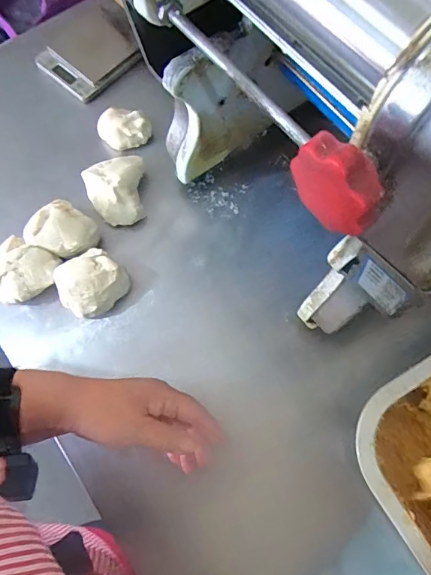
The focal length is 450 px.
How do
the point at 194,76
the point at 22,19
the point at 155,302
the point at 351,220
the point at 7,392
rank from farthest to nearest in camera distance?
the point at 22,19 > the point at 155,302 > the point at 194,76 > the point at 7,392 > the point at 351,220

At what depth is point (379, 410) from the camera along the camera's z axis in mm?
318

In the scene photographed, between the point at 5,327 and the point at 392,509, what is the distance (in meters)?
0.432

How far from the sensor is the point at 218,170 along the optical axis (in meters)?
0.572

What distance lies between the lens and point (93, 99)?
605 mm

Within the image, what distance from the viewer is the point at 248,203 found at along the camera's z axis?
21.64 inches

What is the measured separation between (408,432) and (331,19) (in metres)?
0.415

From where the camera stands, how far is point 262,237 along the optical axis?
1.736 ft

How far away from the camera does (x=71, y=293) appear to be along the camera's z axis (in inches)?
18.58

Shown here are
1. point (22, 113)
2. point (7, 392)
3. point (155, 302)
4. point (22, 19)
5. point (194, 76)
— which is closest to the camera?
point (7, 392)

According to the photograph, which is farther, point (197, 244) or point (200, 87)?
point (197, 244)

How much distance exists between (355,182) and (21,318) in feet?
1.446

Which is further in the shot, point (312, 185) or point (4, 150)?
point (4, 150)

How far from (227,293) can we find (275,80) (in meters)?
0.239

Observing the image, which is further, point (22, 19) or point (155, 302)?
point (22, 19)

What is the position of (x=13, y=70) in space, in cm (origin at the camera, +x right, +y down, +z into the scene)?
(-28.4, -30.6, 63.1)

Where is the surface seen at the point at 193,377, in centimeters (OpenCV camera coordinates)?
(-2.7, 10.8, 54.2)

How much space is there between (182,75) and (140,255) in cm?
21.0

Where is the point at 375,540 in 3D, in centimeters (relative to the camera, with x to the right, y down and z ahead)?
(14.9, 23.5, 41.6)

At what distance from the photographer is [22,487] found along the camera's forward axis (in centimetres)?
35.4

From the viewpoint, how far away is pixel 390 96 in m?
0.178

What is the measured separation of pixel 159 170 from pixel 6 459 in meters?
0.369

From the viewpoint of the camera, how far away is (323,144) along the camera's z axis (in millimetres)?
185
